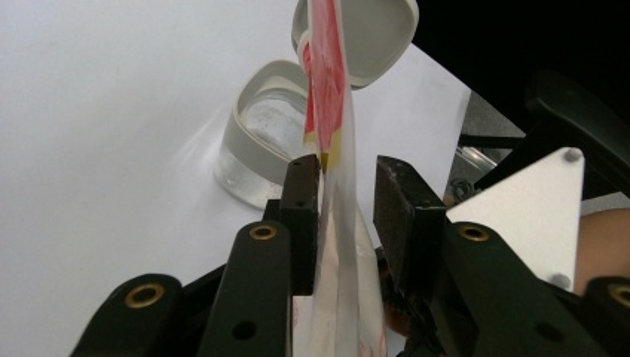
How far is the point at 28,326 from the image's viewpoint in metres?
0.202

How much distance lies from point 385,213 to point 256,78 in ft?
0.506

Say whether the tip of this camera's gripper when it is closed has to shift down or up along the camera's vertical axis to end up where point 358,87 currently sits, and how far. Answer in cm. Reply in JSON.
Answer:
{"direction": "up", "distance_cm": 6.9}

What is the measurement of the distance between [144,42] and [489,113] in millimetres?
1524

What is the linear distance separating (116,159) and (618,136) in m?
0.553

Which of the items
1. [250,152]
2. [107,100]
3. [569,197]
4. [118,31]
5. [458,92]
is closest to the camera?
[569,197]

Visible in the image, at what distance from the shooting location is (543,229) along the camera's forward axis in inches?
4.81

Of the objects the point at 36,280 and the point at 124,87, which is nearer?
the point at 36,280

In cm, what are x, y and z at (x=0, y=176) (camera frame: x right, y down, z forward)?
(-22.0, -0.2, 22.4)

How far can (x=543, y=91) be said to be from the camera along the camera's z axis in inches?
15.12

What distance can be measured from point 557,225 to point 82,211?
11.31 inches

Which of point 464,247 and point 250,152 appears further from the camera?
point 250,152

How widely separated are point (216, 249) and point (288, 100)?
13.3 cm

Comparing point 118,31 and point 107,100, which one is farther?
point 118,31

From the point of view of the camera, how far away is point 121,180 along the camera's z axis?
25.3 centimetres

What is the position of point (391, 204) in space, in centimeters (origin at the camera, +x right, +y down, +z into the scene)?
(2.1, 0.7, 9.0)

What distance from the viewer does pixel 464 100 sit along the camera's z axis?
18.07 inches

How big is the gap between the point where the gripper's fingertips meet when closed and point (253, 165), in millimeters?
118

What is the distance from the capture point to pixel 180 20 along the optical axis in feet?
1.081

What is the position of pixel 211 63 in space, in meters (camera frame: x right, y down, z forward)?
(-0.105, -0.117, 0.325)

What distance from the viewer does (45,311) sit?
208 mm

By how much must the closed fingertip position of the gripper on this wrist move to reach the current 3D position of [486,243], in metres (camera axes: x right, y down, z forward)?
(0.027, 0.012, -0.042)

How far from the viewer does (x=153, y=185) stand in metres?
0.261

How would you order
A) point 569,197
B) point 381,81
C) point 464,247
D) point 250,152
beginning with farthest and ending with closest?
point 381,81 → point 250,152 → point 569,197 → point 464,247

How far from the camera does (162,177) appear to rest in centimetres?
26.6

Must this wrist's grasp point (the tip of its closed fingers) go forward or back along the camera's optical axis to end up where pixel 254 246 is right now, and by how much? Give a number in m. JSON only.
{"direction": "back", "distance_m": 0.042}

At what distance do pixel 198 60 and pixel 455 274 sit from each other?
32.4cm
